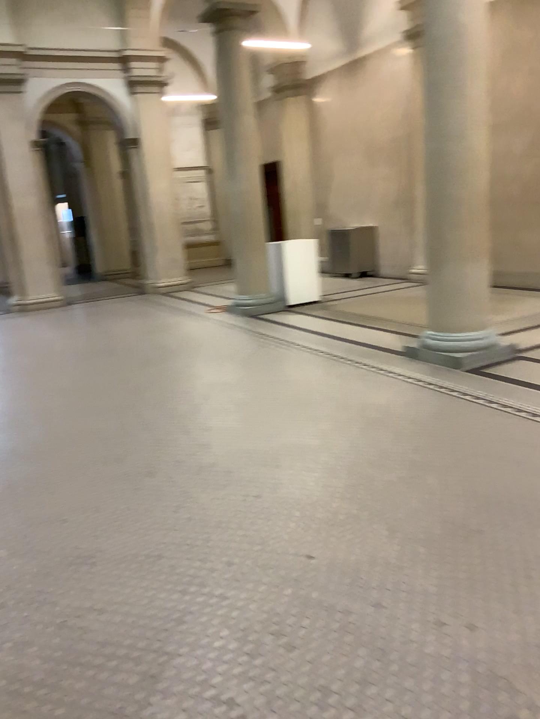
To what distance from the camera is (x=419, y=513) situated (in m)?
2.88

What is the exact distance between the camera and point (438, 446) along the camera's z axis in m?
3.63

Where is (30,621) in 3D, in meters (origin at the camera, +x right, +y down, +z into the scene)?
(-0.92, 1.05, 2.33)

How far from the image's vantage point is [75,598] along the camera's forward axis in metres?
2.44

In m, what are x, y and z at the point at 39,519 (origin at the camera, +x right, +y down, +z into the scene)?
(-1.20, 0.88, 3.13)

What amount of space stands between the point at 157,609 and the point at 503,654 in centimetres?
126

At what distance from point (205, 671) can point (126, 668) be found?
10.9 inches

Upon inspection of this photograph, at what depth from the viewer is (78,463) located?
384 centimetres

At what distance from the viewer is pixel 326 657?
6.61ft

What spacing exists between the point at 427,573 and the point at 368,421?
1.77 meters

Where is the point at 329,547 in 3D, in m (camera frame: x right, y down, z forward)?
(0.27, 0.88, 2.67)

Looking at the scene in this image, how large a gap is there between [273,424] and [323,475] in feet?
3.08

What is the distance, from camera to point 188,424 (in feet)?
14.4

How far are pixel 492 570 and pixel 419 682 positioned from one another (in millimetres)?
709

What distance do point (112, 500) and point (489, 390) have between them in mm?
2907

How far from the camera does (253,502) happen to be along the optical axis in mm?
3123

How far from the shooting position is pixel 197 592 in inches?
95.0

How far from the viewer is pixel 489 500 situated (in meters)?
2.97
